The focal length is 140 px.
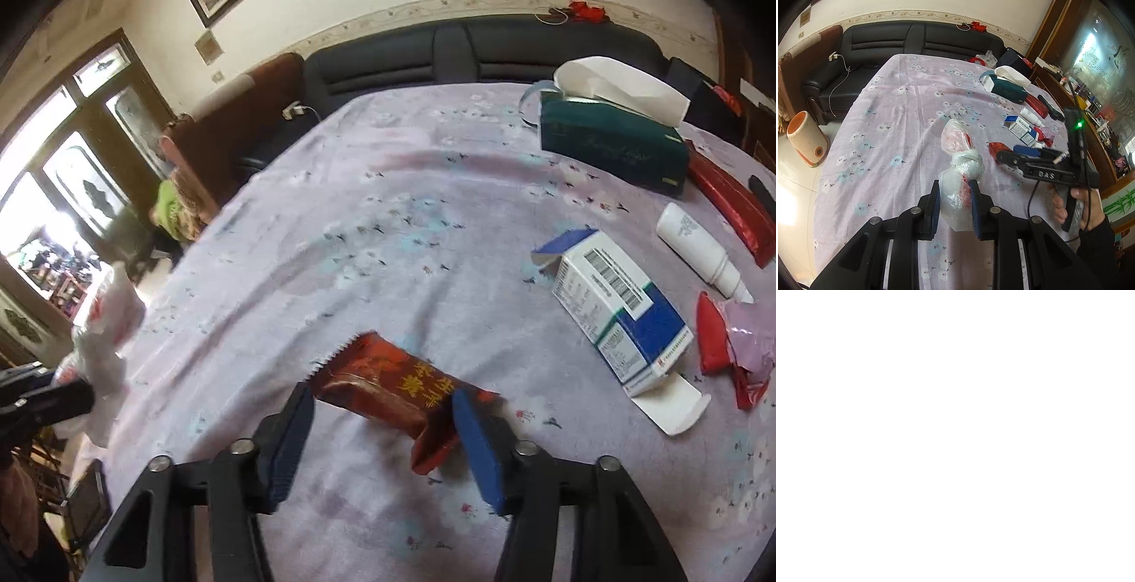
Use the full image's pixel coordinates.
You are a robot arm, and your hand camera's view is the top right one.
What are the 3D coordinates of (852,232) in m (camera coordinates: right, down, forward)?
(-0.154, 0.125, 0.131)

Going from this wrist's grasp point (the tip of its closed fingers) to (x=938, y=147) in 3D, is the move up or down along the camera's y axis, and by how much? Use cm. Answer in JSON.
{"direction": "up", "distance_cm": 3.7}

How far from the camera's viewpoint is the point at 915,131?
0.27 metres

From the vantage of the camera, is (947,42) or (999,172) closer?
(999,172)

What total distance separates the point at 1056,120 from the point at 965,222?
631 millimetres

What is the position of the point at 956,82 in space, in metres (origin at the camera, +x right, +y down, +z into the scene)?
(0.002, -0.215, 0.414)

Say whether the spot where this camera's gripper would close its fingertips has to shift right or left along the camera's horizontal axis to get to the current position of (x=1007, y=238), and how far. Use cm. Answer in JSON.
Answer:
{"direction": "right", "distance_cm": 2.6}

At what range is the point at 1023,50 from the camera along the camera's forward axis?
1.25m

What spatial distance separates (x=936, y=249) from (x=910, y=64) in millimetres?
557

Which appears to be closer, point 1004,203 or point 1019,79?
point 1004,203

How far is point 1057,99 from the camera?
0.77 m

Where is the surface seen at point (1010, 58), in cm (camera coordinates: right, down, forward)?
(51.5, -85.2, 101.5)

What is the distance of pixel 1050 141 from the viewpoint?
356mm

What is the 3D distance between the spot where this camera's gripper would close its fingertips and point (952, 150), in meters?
0.03

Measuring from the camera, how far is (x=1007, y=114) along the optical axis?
0.39 m

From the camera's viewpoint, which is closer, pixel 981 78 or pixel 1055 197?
pixel 1055 197

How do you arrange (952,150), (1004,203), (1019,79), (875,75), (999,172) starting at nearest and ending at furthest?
1. (952,150)
2. (1004,203)
3. (999,172)
4. (875,75)
5. (1019,79)

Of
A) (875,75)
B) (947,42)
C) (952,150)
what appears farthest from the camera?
(947,42)

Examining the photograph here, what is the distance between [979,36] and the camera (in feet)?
3.37

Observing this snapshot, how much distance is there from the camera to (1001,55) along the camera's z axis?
1.11 meters

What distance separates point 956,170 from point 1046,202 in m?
0.27

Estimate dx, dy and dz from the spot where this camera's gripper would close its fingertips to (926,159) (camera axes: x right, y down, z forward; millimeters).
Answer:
(-52, -16, 109)

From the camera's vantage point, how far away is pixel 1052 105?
580 mm

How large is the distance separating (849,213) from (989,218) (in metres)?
0.21

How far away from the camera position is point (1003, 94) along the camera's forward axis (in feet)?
1.34

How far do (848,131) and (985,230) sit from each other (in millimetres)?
299

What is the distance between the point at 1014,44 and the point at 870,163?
6.114 feet
